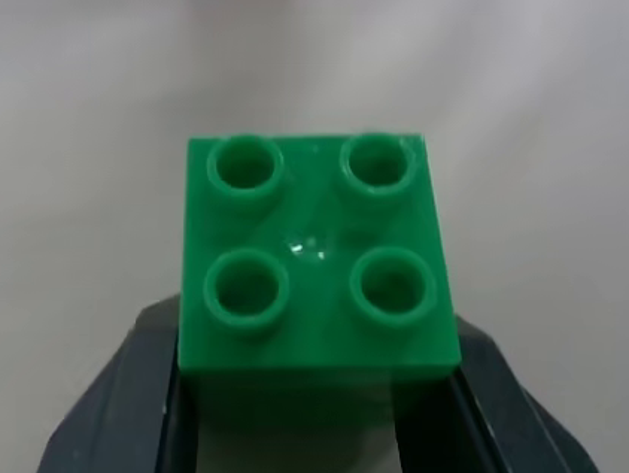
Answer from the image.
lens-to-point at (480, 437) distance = 0.064 meters.
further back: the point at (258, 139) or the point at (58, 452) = The point at (258, 139).
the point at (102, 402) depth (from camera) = 0.063 meters.
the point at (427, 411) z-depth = 0.078 meters.
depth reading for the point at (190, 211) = 0.076 meters.
